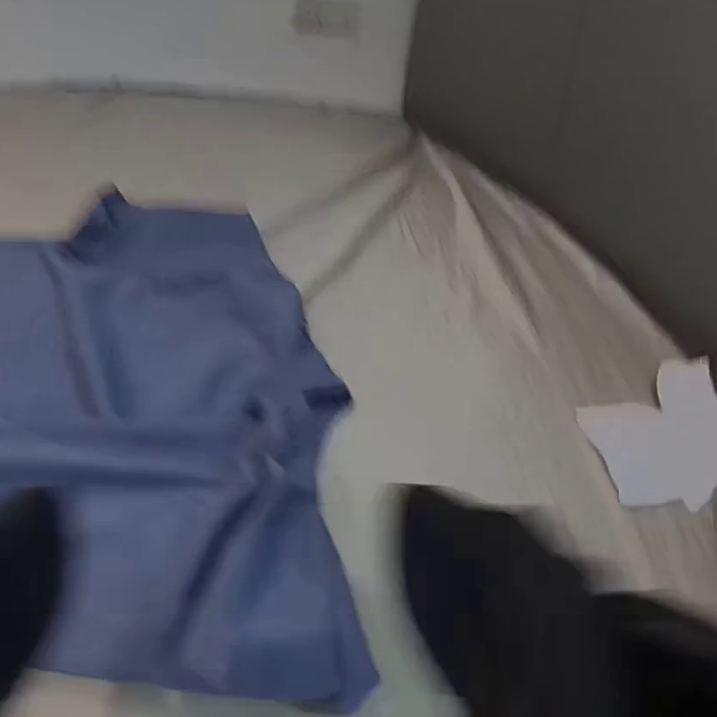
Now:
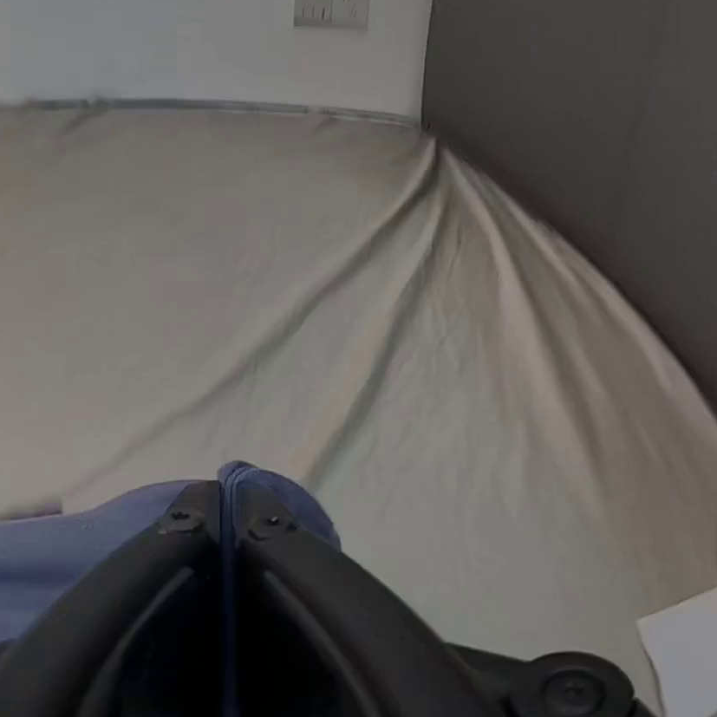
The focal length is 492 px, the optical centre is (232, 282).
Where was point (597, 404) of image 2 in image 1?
[536, 288]
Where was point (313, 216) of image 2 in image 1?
[302, 165]
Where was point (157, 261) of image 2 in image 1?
[175, 183]
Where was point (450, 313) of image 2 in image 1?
[412, 226]
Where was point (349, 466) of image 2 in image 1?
[328, 298]
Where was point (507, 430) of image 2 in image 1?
[456, 292]
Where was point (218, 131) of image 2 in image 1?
[222, 111]
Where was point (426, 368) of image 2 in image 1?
[391, 252]
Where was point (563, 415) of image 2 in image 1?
[504, 290]
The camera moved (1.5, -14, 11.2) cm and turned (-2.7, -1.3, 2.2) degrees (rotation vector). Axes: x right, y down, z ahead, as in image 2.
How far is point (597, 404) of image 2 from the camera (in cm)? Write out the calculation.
In image 1: (536, 288)
Lens distortion: too large to triangulate
Depth by eye ≈ 36.0 cm
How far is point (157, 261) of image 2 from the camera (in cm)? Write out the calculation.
In image 1: (175, 183)
Lens distortion: small
With the camera's turn undone = (175, 183) rotated by (2.7, 1.3, -2.2) degrees = (182, 161)
Disparity in y = 161 − 261 = -100 px
Pixels from centre = 161 − 282 = -121 px
Depth = (focal length × move down − pixels from centre × move ahead) ÷ disparity = (492 × (-14) − (-121) × 11.2) ÷ (-100) = (-6888 − (-1355.2)) ÷ (-100) = -5532.8 ÷ (-100) = 55.3 cm
